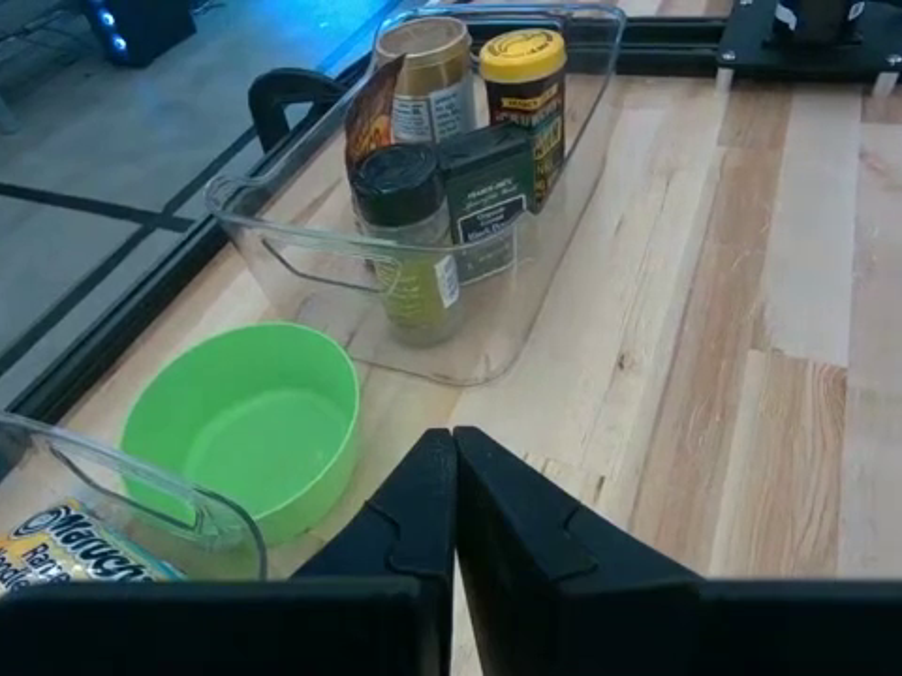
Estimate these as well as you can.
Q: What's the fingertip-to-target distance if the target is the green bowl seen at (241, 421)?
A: 256 mm
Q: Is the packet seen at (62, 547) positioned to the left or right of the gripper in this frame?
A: Left
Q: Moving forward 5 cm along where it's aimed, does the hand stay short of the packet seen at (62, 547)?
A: Yes
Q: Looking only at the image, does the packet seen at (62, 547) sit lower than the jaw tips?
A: Yes
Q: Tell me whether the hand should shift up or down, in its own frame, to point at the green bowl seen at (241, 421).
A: Down
